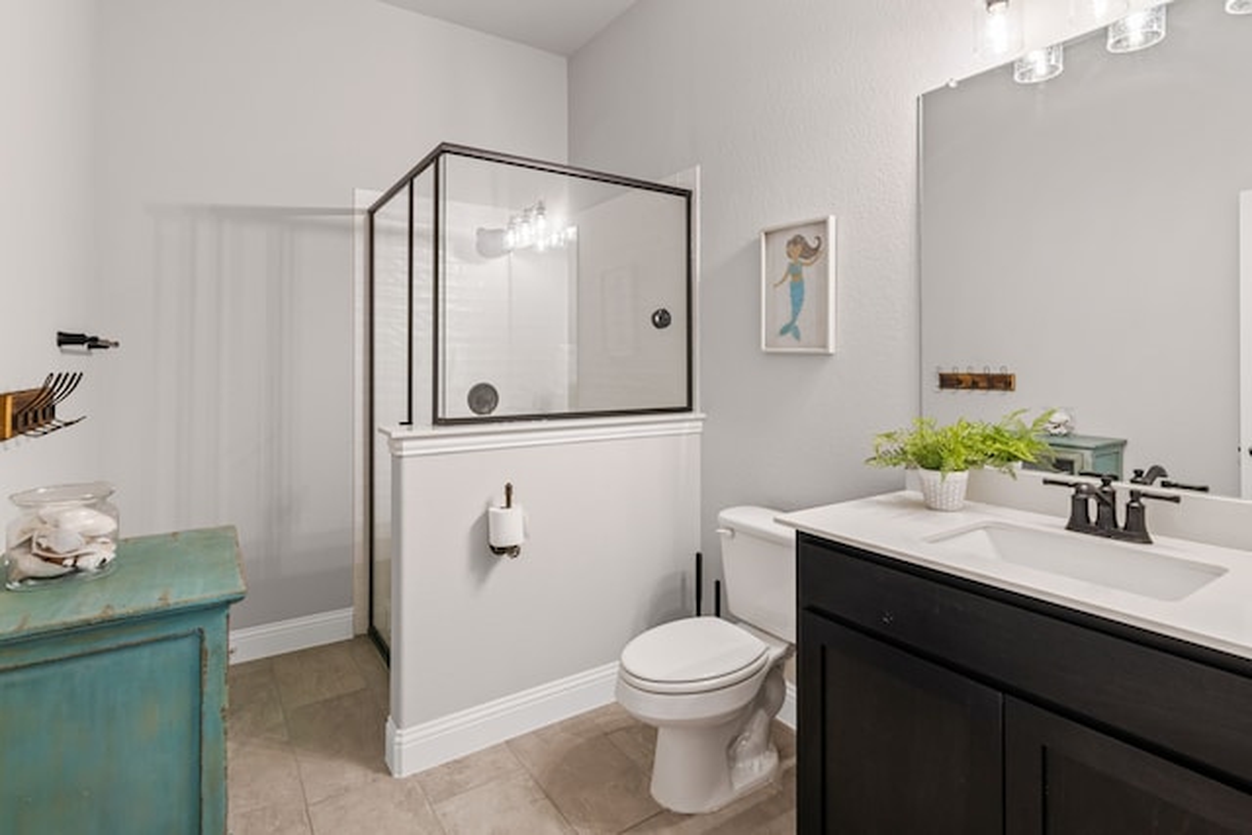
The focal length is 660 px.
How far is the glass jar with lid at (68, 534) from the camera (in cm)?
125.2
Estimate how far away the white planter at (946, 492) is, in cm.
163.9
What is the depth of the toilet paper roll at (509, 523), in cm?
214.5
